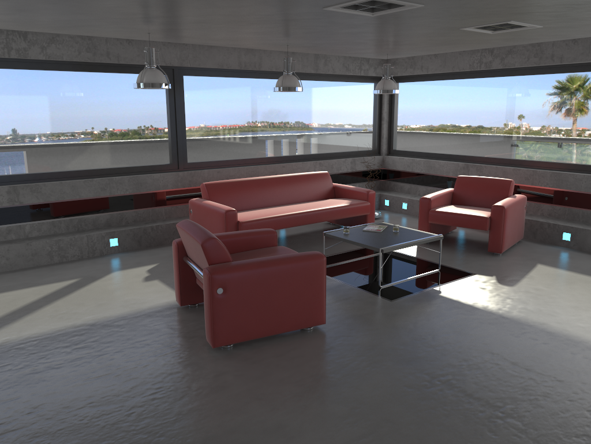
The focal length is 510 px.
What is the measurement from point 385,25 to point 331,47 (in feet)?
5.77

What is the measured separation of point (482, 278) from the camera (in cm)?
574

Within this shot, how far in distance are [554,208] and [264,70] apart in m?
4.83

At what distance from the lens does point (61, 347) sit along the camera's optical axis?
13.4 feet

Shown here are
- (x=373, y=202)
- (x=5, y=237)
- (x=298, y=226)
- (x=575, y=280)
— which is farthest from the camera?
(x=298, y=226)

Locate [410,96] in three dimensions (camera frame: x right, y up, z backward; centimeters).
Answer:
(213, 233, -953)

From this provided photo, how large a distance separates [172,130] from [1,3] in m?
3.61

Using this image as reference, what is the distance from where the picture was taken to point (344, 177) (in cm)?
948

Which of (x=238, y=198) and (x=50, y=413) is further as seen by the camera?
(x=238, y=198)

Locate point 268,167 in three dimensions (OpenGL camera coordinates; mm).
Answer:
(-442, 889, -8434)

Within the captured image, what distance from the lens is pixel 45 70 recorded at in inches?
250

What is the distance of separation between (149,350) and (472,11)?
3819 millimetres

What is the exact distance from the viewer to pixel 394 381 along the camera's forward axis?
11.7 feet

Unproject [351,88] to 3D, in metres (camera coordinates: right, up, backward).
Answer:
(1.04, 2.45, -9.43)

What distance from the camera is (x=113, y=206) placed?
701cm

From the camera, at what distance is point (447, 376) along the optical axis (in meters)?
3.63

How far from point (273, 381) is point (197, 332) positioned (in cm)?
107

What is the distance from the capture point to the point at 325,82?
9.03 metres

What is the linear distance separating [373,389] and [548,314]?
2227 millimetres

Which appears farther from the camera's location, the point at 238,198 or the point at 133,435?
the point at 238,198

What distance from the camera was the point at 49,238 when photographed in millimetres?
6376

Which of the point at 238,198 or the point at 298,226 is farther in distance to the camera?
the point at 298,226

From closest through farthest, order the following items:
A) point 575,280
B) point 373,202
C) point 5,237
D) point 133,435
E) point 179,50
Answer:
point 133,435, point 575,280, point 5,237, point 179,50, point 373,202
